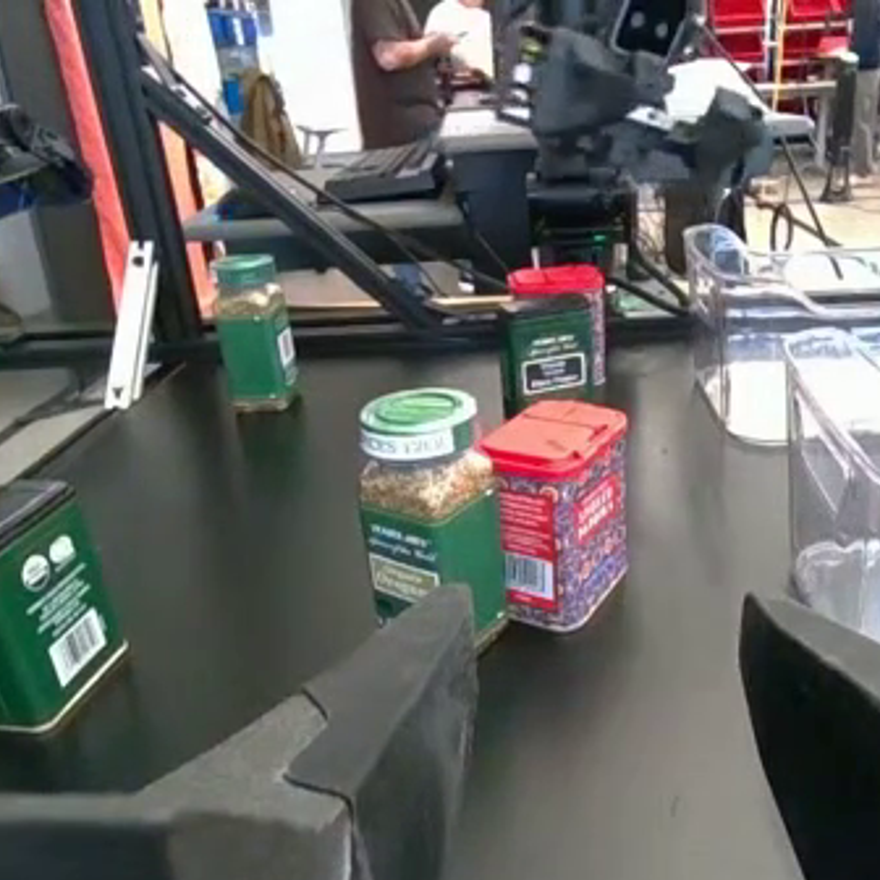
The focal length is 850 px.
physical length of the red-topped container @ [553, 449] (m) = 0.10
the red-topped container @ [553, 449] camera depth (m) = 0.35
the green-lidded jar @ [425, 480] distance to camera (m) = 0.32
